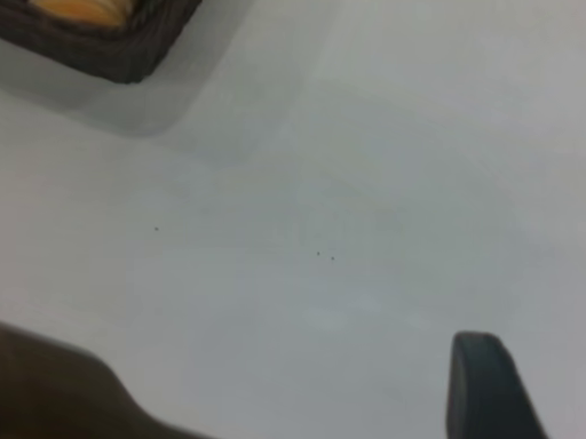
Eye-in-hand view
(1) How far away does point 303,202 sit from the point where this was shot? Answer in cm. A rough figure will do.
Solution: 47
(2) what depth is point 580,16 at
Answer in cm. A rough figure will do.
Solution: 54
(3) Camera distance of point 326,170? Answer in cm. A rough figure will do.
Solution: 48
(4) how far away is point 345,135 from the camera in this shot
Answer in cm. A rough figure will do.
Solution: 49
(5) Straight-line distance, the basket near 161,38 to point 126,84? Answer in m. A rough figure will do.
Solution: 0.05
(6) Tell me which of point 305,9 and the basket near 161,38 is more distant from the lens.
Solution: point 305,9
